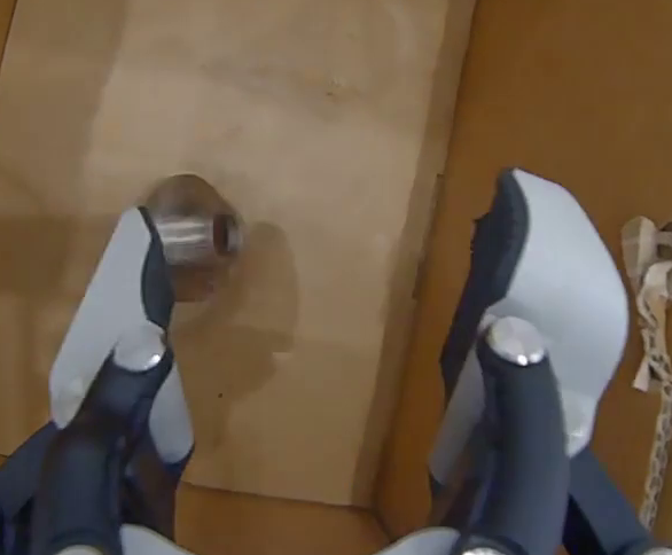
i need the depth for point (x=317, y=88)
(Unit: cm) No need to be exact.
approx. 27cm
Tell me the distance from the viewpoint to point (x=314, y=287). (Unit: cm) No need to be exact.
approx. 28cm
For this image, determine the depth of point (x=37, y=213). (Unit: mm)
approx. 239mm
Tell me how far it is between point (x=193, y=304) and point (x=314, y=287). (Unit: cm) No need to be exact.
approx. 6cm
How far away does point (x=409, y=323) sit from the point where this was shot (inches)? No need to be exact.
approx. 11in
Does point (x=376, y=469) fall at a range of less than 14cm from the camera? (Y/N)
N
